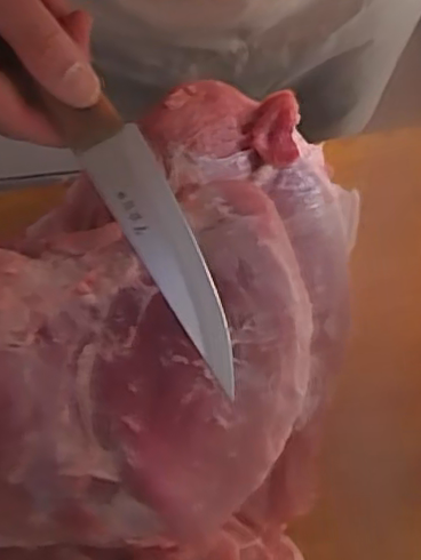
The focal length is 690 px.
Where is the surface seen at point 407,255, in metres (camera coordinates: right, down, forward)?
(0.143, -0.019, 0.497)

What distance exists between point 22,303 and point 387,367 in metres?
0.259

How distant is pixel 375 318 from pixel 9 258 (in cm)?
26.0

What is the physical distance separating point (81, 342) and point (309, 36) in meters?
0.384

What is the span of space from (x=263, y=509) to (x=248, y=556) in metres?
0.028

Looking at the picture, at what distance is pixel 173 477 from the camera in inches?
14.26

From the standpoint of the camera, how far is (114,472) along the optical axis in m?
0.362

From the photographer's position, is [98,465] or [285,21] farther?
[285,21]

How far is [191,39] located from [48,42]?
28.5cm

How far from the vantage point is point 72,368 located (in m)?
0.362

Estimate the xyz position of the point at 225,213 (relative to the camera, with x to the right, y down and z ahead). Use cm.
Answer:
(0.8, -3.6, 36.2)

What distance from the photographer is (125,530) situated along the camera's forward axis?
383mm

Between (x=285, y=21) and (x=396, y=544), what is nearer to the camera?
(x=396, y=544)

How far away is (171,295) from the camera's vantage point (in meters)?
0.328

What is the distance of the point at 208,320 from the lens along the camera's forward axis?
330 mm

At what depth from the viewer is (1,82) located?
30.8cm

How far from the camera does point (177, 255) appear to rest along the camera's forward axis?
330mm

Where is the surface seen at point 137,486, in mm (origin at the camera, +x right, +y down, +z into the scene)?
(-37, 104, 358)

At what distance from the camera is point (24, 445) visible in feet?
1.186

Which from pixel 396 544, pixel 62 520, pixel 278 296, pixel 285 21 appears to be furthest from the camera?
pixel 285 21

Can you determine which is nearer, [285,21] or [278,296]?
[278,296]

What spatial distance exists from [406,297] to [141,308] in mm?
223

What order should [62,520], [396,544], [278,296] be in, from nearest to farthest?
[278,296], [62,520], [396,544]
